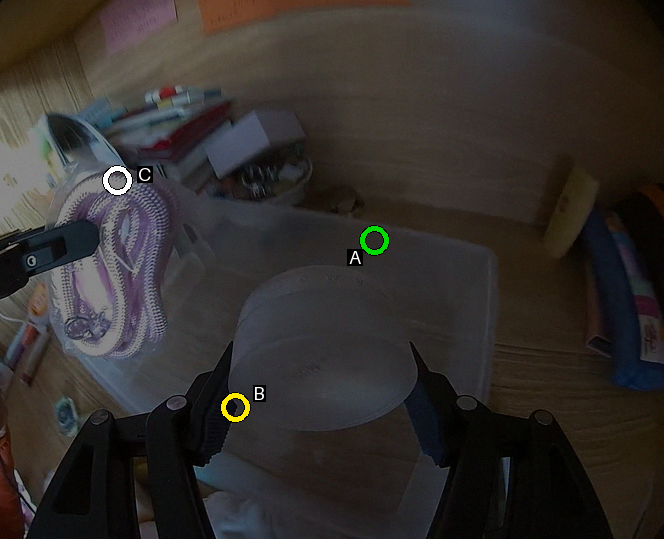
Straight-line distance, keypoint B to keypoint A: 12.5 cm.
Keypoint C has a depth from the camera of 9.9 cm.
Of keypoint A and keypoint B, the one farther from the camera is keypoint A.
